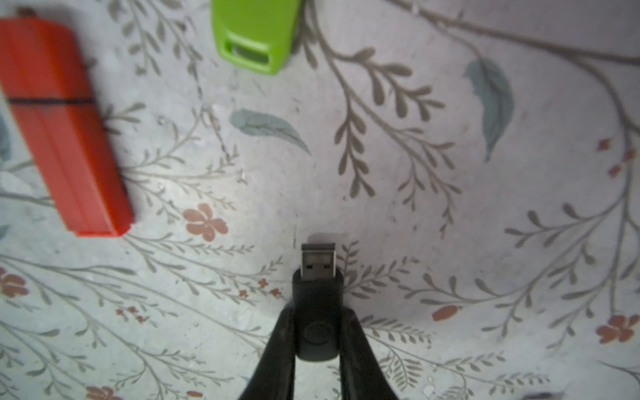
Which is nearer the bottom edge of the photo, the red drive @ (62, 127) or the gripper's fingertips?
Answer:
the gripper's fingertips
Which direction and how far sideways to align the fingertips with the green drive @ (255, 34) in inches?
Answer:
left: 0.6 inches
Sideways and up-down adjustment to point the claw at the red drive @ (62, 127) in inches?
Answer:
left: 2.6 inches / up: 3.0 inches
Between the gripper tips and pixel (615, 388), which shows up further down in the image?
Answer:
pixel (615, 388)
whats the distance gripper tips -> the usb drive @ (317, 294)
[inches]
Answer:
0.8 inches
